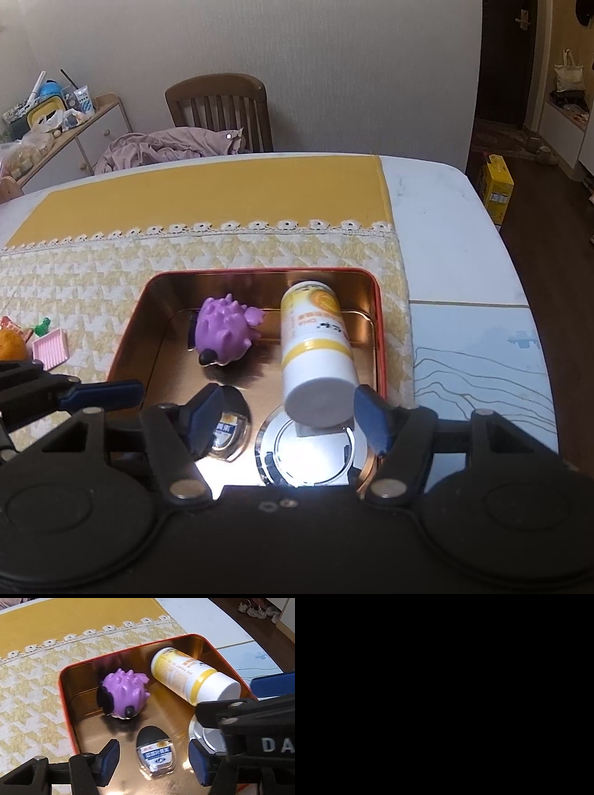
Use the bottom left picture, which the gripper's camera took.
How broad is the purple spiky toy at 124,692 (centimeters)? Leave out the unit.

5.3

How far into the scene is the red-rimmed tin at 64,684, counting from the camera (centimeters)? Leave out the unit.

21.7

How much distance separates the camera from the purple spiky toy at 124,692 (centimeters)? Leave out the unit.

21.7

